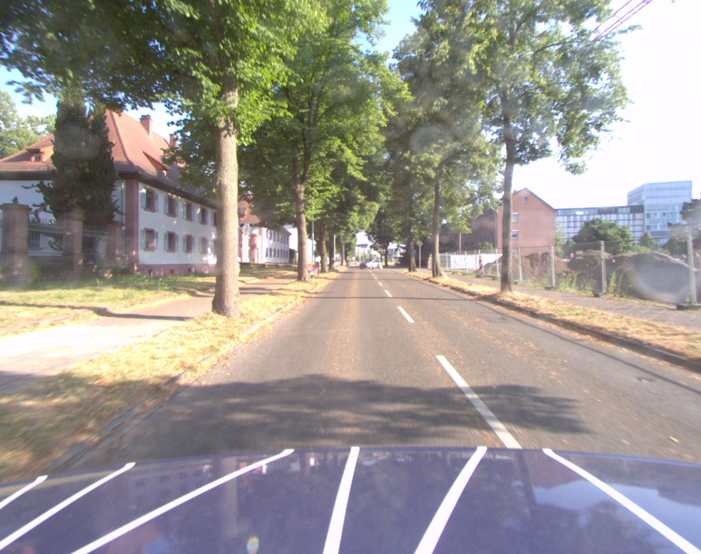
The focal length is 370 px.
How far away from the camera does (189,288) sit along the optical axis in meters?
16.3

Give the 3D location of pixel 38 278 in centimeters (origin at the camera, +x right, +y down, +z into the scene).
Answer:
(-1482, 4, 1802)

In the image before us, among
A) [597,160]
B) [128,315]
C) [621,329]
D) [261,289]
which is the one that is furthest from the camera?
[261,289]

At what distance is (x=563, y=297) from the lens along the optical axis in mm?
15087

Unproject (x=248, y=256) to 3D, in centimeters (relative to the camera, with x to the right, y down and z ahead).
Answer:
(-1418, -296, 5195)

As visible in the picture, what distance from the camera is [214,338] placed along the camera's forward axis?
7.48m

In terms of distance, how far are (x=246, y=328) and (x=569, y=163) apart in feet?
46.0

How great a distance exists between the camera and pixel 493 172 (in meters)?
22.7

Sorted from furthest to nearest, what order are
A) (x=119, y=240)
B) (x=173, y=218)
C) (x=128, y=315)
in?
(x=173, y=218) > (x=119, y=240) > (x=128, y=315)

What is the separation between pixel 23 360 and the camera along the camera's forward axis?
5.92 metres

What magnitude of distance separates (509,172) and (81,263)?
22015 mm

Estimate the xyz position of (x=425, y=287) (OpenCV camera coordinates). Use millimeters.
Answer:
(4516, 604, 22379)

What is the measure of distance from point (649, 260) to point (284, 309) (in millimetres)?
24844

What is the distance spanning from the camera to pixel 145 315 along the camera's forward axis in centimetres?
1037

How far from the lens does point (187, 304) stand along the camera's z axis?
41.7 feet

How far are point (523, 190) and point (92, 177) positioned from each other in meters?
57.5

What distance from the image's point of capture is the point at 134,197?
2556cm

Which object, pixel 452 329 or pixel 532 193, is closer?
pixel 452 329

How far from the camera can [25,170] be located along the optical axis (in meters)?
25.4

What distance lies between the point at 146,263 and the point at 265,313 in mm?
20543

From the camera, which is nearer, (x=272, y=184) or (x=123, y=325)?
(x=123, y=325)

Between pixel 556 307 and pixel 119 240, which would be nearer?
pixel 556 307

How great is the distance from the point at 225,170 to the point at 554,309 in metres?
10.1
